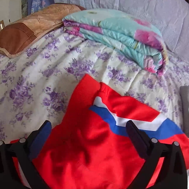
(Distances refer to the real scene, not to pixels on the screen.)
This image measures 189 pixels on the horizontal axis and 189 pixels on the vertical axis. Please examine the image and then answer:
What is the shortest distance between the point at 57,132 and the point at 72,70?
138mm

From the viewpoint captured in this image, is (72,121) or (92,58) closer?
(72,121)

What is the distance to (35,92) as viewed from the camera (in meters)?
0.157

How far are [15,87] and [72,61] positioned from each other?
0.490 ft

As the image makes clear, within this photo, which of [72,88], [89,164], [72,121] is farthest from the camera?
[72,88]

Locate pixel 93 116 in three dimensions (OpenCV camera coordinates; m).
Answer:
(-0.001, 0.029, 0.120)

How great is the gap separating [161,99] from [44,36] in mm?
443

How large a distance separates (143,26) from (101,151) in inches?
17.29

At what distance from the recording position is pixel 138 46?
242 millimetres

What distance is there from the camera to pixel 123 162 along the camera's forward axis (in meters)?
0.123

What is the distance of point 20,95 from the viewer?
0.471 ft

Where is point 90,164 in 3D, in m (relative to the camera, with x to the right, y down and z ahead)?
(-0.004, 0.088, 0.091)

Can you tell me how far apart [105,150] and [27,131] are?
0.132 metres

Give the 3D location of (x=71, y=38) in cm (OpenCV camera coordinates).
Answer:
(-8.1, -20.3, 27.9)

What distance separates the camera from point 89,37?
0.955 ft

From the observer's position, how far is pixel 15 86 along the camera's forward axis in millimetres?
130

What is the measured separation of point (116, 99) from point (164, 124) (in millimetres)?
150

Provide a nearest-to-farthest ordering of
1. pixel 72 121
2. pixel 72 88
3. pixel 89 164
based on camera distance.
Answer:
pixel 89 164 → pixel 72 121 → pixel 72 88

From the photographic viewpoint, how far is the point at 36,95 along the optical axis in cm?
15.4

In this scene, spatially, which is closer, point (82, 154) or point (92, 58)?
point (82, 154)

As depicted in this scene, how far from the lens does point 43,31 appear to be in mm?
256

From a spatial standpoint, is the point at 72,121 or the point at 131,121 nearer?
the point at 131,121

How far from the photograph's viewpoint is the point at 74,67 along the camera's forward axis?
0.207m
